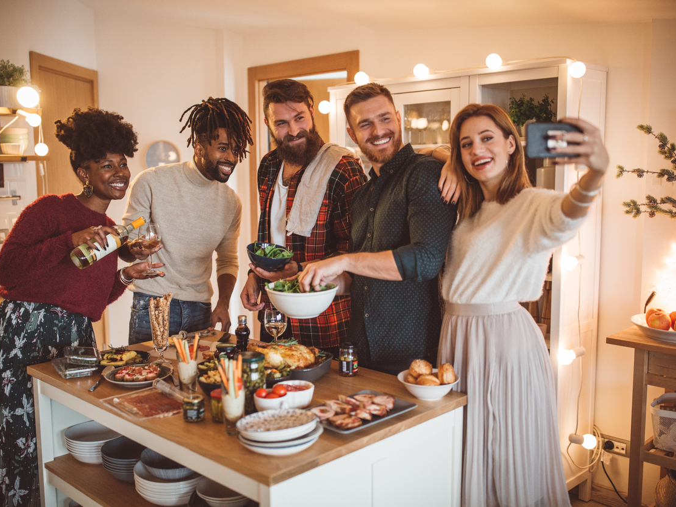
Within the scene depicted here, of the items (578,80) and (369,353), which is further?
(578,80)

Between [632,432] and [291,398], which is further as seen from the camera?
[632,432]

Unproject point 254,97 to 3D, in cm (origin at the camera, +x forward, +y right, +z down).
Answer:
(476, -68, -128)

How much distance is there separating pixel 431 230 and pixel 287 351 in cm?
58

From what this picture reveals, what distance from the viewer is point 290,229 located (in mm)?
2417

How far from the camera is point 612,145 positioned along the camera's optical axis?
10.2 ft

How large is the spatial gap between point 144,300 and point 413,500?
1599 mm

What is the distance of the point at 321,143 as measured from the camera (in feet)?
8.35

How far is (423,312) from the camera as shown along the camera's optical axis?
1.96 m

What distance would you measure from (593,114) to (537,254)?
5.58 feet

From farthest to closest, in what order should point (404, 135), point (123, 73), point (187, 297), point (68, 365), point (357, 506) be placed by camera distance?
point (123, 73) → point (404, 135) → point (187, 297) → point (68, 365) → point (357, 506)

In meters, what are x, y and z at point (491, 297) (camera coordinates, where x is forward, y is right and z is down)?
(1.75, 0.46, 0.13)

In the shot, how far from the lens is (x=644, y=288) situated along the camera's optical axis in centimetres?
302

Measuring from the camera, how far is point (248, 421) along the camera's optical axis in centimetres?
137

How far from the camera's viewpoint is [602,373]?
128 inches

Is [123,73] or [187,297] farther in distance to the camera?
[123,73]

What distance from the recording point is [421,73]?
3.27 metres

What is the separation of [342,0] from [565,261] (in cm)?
187

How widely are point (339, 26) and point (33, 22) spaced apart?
80.4 inches

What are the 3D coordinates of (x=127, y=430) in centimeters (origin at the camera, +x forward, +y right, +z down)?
(164, -60, 50)

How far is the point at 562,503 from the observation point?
68.2 inches

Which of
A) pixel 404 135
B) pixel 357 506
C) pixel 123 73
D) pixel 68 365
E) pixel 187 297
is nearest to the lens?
pixel 357 506

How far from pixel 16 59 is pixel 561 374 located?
12.2 ft
